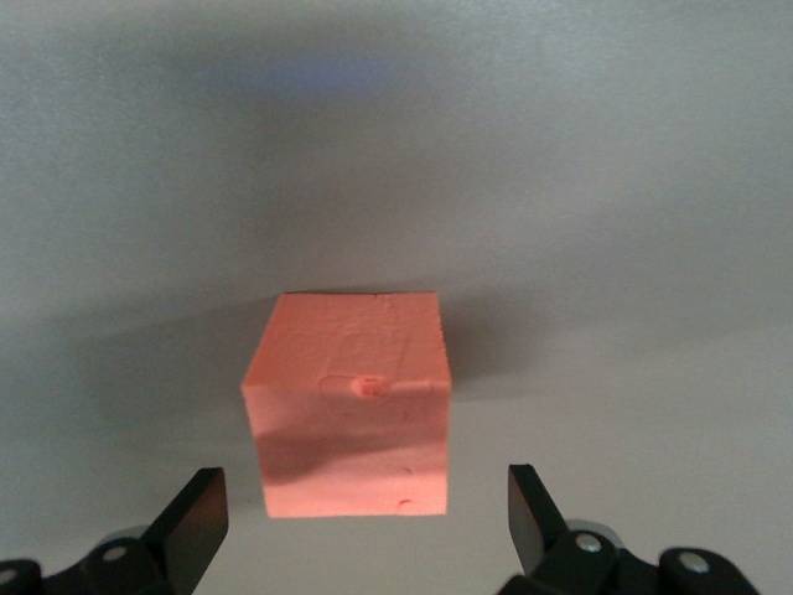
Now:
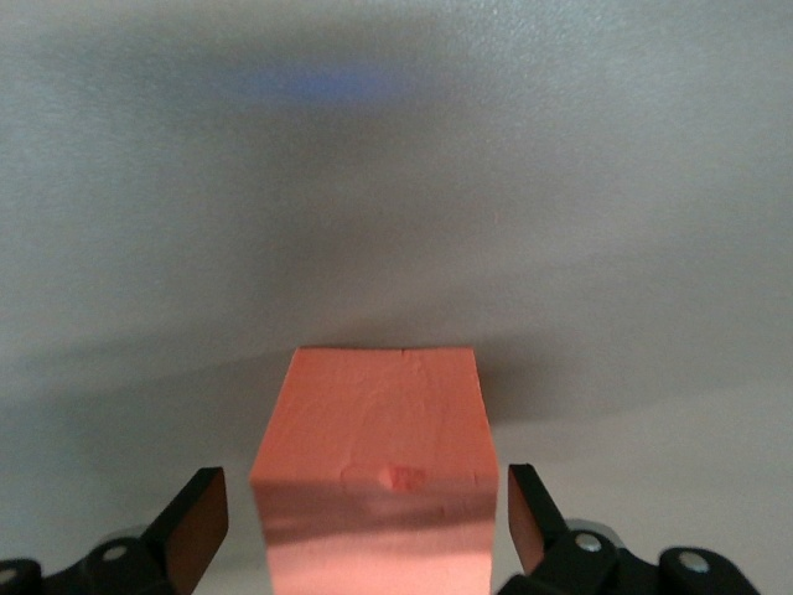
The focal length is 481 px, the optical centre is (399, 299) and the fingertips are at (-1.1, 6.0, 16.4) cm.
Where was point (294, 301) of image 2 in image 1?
[280, 254]
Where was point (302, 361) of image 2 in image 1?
[286, 303]
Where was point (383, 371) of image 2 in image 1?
[357, 310]
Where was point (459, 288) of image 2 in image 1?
[429, 245]
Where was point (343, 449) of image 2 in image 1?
[320, 366]
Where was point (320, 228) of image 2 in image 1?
[306, 193]
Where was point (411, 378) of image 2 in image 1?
[381, 315]
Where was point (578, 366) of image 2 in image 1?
[546, 321]
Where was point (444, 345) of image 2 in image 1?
[412, 291]
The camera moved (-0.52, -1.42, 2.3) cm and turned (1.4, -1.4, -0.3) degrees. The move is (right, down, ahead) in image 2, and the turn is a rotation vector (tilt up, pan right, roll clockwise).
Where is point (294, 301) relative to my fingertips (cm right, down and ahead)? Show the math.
Same point in image 1: (280, 254)
Lens distortion: small
With the camera's turn undone = (280, 254) rotated by (-1.4, 1.4, 0.3) degrees = (293, 265)
Shift in y = 265 - 301 = -36 px
Pixels from centre = 265 - 299 = -34 px
Depth = (focal length * move down - pixels from centre * move ahead) / shift = (481 * (-1.42) - (-34) * 2.3) / (-36) = (-683.02 - (-78.2)) / (-36) = -604.82 / (-36) = 16.8 cm
Right of the camera = (x - centre x) * depth / focal length = (294 - 399) * 16.8 / 481 = -3.7 cm
Down from the camera = (y - centre y) * depth / focal length = (301 - 299) * 16.8 / 481 = 0.1 cm
From the fingertips = (right, down, depth) - fingertips = (-3.7, 0.1, 16.8) - (-1.1, 6.0, 16.4) = (-2.6, -5.9, 0.4) cm
Between the fingers? no
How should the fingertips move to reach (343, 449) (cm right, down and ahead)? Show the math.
Same point in image 1: (320, 366)
Lens distortion: small
With the camera's turn undone = (320, 366) rotated by (-1.4, 1.4, 0.3) degrees = (331, 377)
Shift in y = 377 - 449 = -72 px
Pixels from centre = 377 - 299 = 78 px
Depth = (focal length * move down - pixels from centre * move ahead) / shift = (481 * (-1.42) - 78 * 2.3) / (-72) = (-683.02 - 179.4) / (-72) = -862.42 / (-72) = 12.0 cm
Right of the camera = (x - centre x) * depth / focal length = (343 - 399) * 12.0 / 481 = -1.4 cm
Down from the camera = (y - centre y) * depth / focal length = (449 - 299) * 12.0 / 481 = 3.7 cm
From the fingertips = (right, down, depth) - fingertips = (-1.4, 3.7, 12.0) - (-1.1, 6.0, 16.4) = (-0.3, -2.3, -4.4) cm
Between the fingers? no
